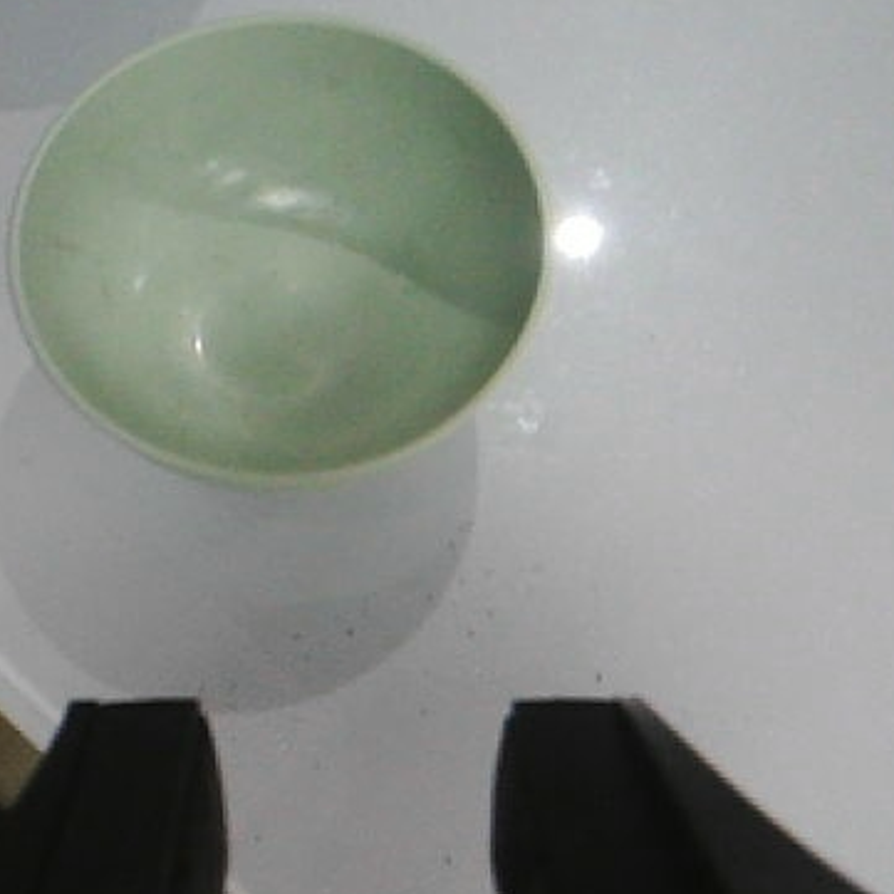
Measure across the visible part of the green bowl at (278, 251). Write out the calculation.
Physical span ≈ 12.7 cm
Edge pixels: (13, 252), (541, 252)
Span in the image = 541 - 13 = 528 px
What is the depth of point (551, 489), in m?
0.340
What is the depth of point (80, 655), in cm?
32.4
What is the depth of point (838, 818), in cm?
30.9
